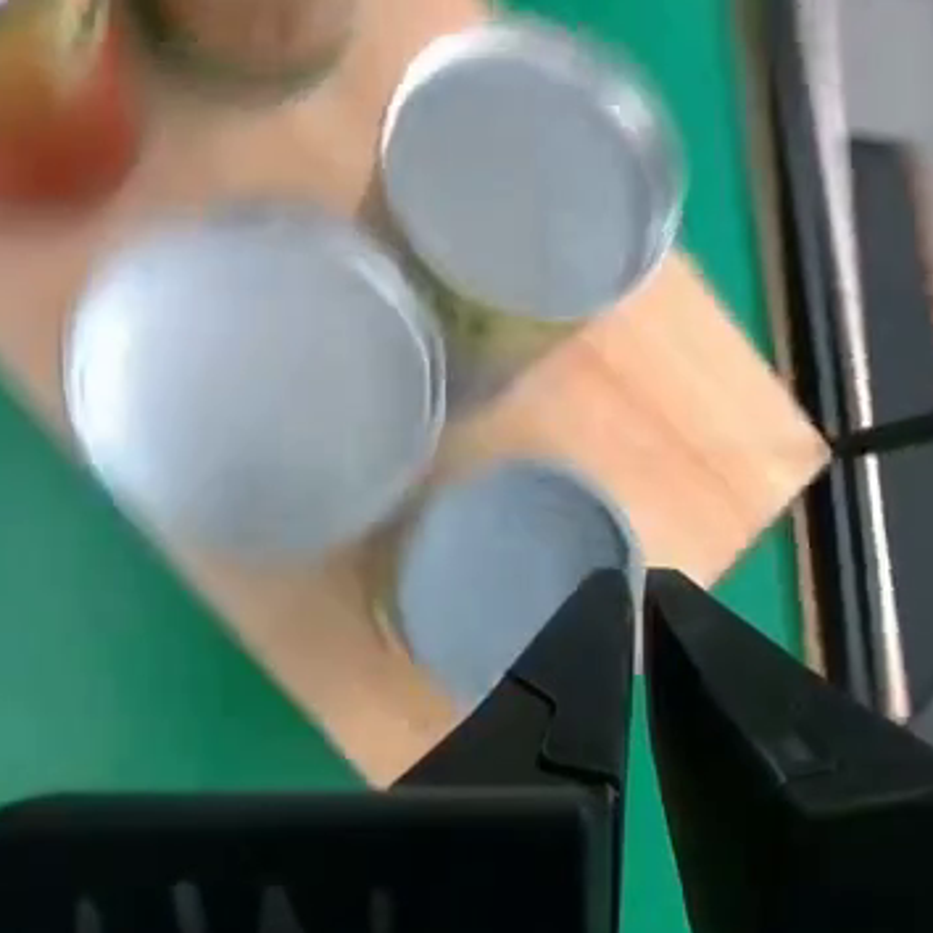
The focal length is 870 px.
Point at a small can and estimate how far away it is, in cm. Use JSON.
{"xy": [256, 43], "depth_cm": 23.6}
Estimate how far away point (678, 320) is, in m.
0.309
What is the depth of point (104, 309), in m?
0.149
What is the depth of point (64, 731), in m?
0.259
